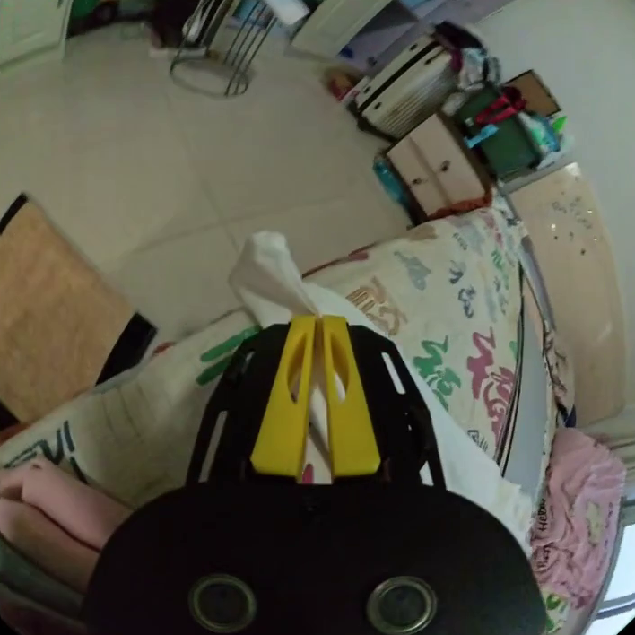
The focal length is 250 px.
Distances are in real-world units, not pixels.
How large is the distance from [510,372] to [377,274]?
393 mm

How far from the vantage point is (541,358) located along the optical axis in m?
0.824

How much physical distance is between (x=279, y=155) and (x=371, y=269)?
84.2 cm

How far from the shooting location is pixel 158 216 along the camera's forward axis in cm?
57.7

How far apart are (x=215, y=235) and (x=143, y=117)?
56.8 centimetres

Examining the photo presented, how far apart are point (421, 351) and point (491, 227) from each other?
0.781m

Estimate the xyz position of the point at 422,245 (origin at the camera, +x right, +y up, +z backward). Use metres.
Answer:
(0.188, 0.128, -0.413)

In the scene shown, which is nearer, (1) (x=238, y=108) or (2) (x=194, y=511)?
(2) (x=194, y=511)

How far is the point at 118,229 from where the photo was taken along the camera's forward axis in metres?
0.510

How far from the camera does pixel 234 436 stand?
0.067 metres

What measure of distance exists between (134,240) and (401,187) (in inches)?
49.78

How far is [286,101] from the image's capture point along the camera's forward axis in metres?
0.977

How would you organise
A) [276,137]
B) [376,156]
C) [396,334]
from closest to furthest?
[396,334] < [276,137] < [376,156]

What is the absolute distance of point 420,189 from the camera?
1143mm

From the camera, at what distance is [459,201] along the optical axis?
1029mm

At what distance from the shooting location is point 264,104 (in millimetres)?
889

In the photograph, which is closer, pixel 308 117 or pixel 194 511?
pixel 194 511

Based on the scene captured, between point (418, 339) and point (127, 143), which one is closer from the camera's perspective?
point (418, 339)

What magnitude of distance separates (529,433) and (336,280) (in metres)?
0.681

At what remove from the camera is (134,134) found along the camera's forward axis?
55.7 cm

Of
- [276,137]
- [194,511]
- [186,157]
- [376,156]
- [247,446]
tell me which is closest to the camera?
[194,511]

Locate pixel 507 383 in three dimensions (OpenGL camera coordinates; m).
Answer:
(0.370, -0.131, -0.399)

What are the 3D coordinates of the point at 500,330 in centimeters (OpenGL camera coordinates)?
(39.7, -3.0, -46.2)
